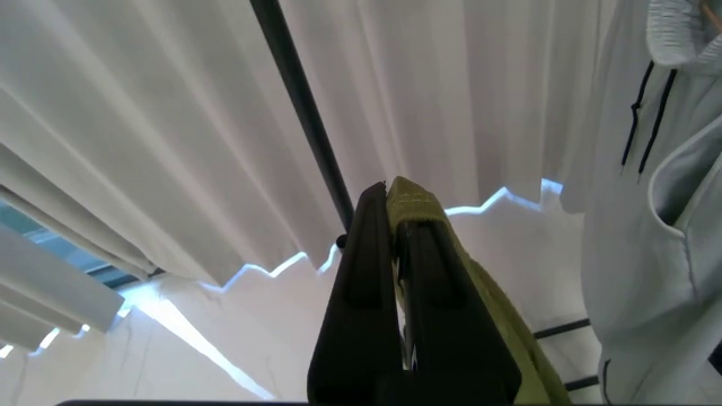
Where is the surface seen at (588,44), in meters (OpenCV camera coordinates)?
(0.613, -0.427, 0.972)

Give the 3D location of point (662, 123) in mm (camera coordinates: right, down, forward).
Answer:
(344, -92, 412)

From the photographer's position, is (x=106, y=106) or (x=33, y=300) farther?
(x=33, y=300)

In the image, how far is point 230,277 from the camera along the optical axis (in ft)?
4.773

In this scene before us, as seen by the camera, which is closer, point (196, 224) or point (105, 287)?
point (196, 224)

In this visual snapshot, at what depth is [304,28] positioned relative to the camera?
34.27 inches

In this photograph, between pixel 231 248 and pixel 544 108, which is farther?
pixel 231 248

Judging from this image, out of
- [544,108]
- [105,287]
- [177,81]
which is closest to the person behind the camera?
[177,81]

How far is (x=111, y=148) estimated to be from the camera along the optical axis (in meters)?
0.995

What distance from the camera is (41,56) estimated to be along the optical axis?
0.818 m

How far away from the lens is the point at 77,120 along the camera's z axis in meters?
0.922

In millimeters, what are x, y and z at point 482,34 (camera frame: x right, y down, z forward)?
(315, -433, 931)

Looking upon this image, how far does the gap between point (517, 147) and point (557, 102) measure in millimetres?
181

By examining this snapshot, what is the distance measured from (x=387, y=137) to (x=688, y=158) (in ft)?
2.602

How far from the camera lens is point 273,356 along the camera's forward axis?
1.205 m

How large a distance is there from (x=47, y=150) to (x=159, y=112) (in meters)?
0.350

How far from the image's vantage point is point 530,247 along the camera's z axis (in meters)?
1.220

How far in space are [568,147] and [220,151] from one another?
110.2 cm

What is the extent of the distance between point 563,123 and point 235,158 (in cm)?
101.5

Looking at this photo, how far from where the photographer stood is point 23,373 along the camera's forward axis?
1431 millimetres

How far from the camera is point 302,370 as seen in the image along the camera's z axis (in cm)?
113.6

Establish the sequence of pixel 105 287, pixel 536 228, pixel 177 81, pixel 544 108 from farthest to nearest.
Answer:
pixel 105 287, pixel 536 228, pixel 544 108, pixel 177 81

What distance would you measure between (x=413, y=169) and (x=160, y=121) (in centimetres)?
75.0
